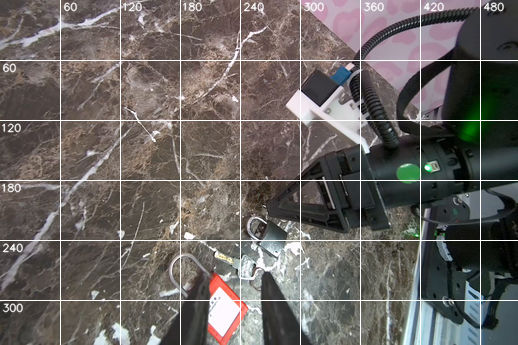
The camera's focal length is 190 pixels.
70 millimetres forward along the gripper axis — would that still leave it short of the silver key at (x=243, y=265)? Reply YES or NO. YES
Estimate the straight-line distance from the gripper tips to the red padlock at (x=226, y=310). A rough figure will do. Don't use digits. one hundred nineteen millimetres
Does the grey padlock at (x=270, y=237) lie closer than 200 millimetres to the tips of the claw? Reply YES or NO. YES
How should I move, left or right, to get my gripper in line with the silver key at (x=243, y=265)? right
